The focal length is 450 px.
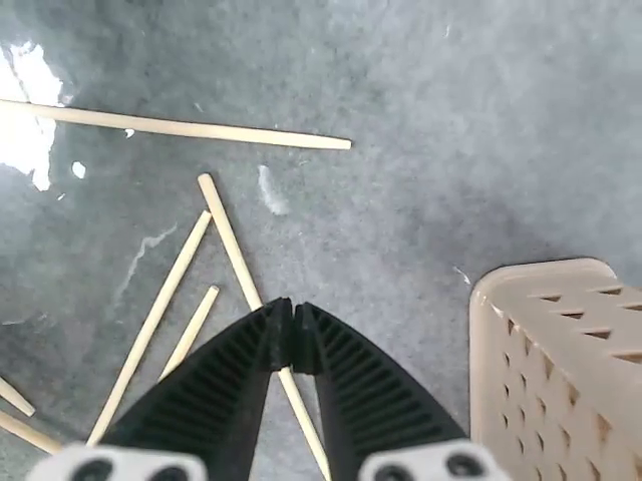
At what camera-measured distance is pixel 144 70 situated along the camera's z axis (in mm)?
185

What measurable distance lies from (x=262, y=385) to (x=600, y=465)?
0.104 metres

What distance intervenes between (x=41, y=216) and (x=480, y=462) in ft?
0.659

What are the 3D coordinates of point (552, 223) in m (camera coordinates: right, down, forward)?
(0.106, -0.008, 0.219)

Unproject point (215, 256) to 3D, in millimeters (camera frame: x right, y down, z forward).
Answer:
(-54, 7, 209)

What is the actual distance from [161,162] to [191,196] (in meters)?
0.019

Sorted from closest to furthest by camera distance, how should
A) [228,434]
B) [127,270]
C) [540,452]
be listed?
1. [228,434]
2. [540,452]
3. [127,270]

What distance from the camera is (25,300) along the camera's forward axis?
0.209m

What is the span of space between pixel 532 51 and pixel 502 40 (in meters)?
0.015

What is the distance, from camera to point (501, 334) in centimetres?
20.8

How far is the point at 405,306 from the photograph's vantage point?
0.224 meters

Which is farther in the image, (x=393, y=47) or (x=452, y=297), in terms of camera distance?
(x=452, y=297)

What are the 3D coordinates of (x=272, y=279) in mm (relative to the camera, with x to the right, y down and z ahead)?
(-28, 18, 215)

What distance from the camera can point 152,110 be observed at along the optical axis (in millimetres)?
190

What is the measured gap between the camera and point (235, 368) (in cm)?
10.1

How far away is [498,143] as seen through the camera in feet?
0.679

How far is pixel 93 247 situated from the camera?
204 mm

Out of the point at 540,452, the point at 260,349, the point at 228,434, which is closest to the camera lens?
the point at 228,434

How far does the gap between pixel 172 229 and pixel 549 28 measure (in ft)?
0.614

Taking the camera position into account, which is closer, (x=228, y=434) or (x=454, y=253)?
(x=228, y=434)

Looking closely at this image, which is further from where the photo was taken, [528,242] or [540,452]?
[528,242]

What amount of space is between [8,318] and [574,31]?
0.938 ft

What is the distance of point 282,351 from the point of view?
11.8cm
